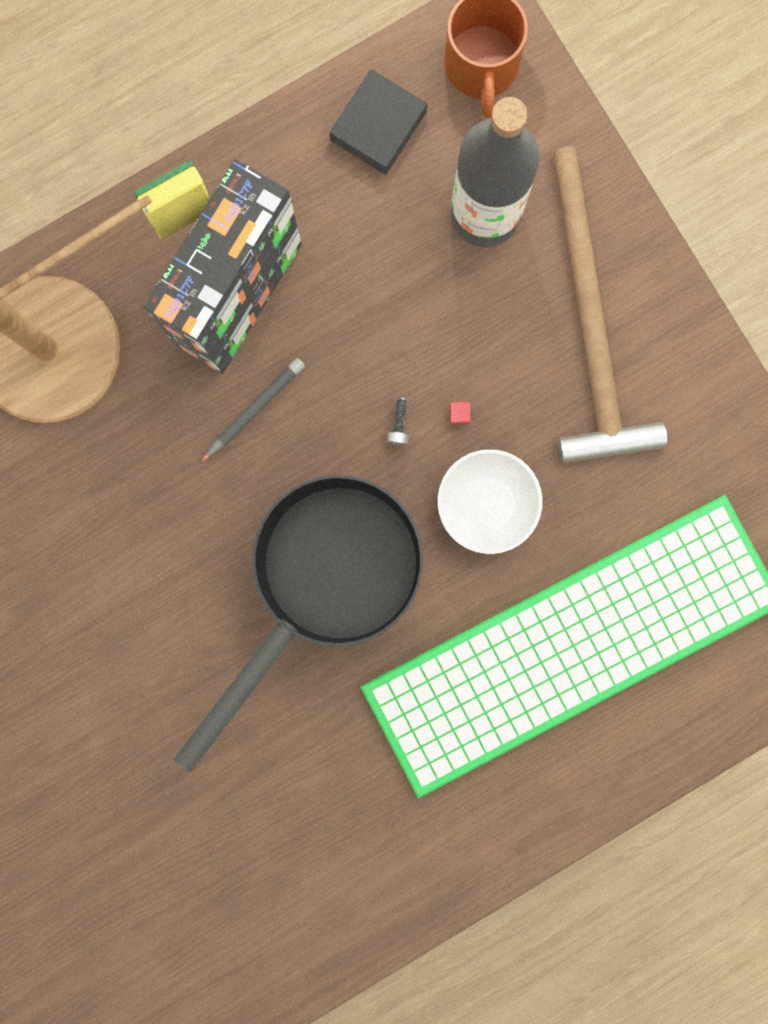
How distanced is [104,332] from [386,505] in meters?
0.352

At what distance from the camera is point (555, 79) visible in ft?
4.921

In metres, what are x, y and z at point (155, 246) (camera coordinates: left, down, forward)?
(0.246, -0.286, 1.490)

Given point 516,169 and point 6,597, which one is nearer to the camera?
point 516,169

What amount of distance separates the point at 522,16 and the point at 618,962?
1593mm

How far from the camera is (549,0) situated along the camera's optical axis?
8.049 ft

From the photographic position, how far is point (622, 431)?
1451 mm

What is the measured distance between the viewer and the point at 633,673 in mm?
1440

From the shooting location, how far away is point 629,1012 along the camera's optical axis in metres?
2.336

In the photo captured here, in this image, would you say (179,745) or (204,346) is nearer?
(204,346)

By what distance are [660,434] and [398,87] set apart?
0.462 meters

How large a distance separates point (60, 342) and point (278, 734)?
0.475 meters

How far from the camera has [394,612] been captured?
145.8 cm

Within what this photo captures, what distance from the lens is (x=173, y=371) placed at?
1.481m

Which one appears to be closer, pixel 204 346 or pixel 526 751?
pixel 204 346

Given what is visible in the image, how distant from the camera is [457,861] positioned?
4.741 ft

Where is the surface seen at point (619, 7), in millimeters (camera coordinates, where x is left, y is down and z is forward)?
(-418, -895, 2452)
